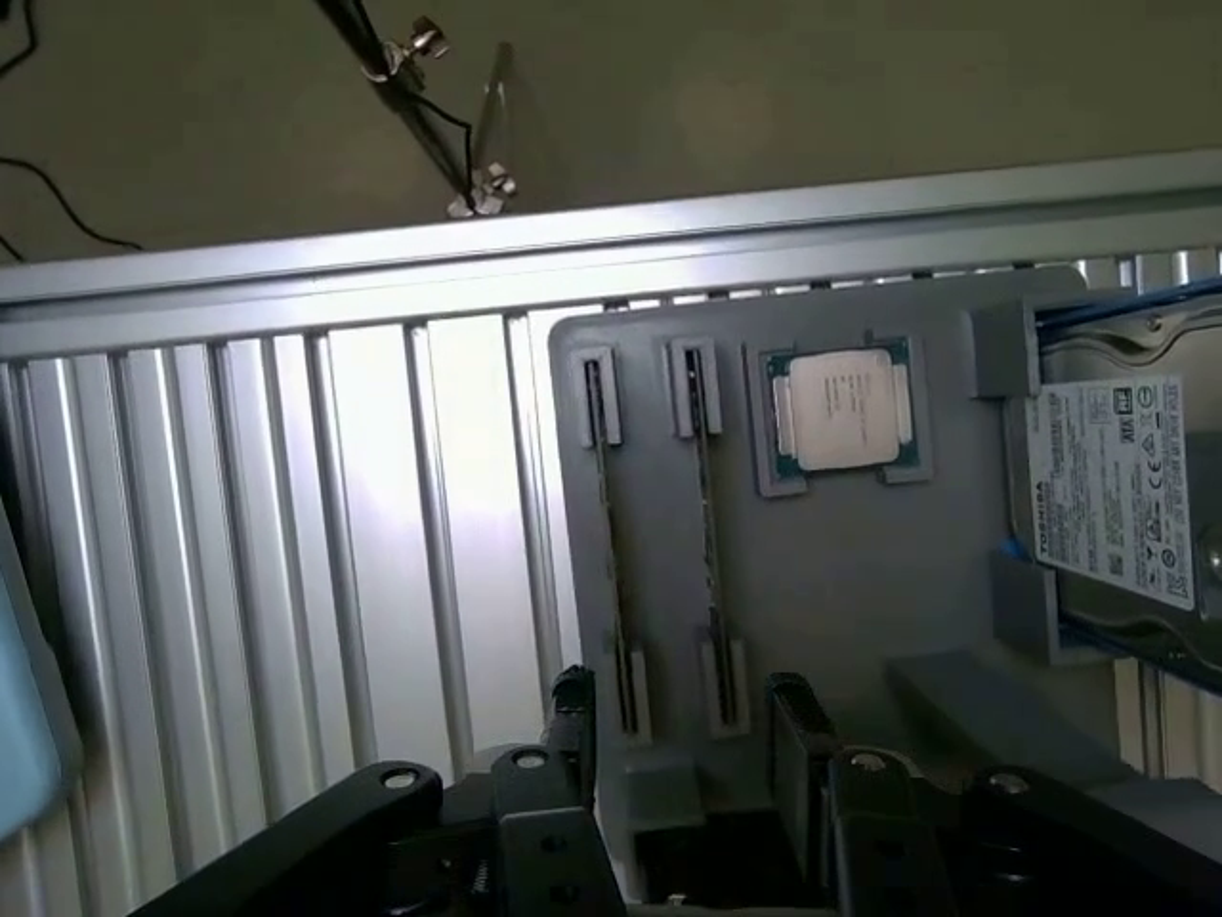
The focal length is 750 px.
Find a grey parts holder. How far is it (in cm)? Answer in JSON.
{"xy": [860, 572], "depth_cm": 28.8}
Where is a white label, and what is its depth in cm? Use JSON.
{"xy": [1104, 440], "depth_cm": 22.1}
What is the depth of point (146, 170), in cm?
115.0
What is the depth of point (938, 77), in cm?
112.7
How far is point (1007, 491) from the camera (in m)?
0.287
